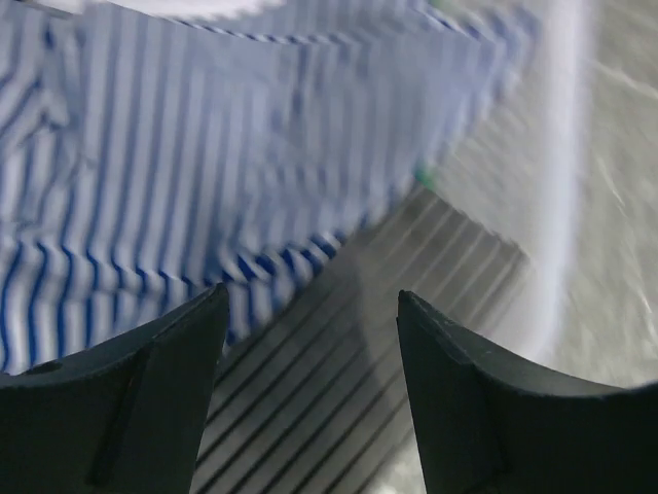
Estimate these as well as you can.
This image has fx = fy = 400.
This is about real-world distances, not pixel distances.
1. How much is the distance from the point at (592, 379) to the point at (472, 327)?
28.6 centimeters
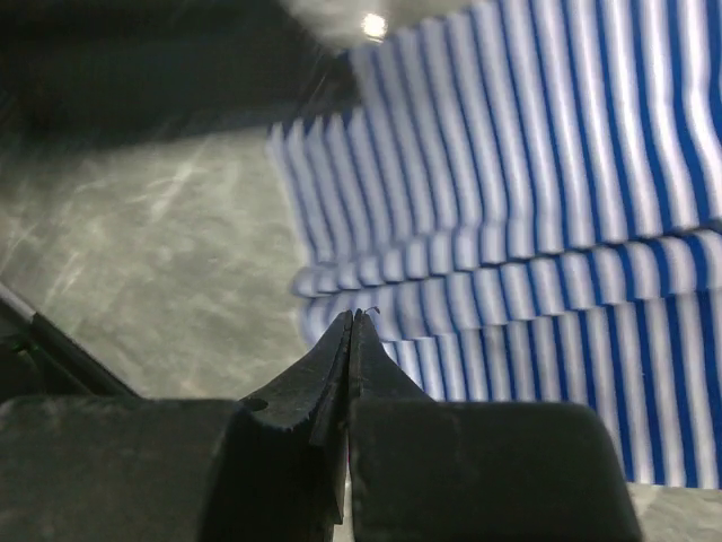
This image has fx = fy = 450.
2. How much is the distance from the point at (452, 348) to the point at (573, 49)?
12.4 centimeters
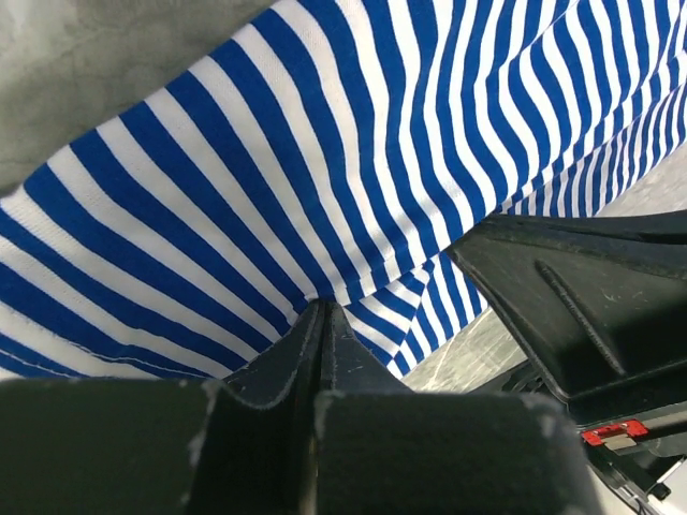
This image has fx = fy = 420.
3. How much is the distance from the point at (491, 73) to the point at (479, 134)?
1.9 centimeters
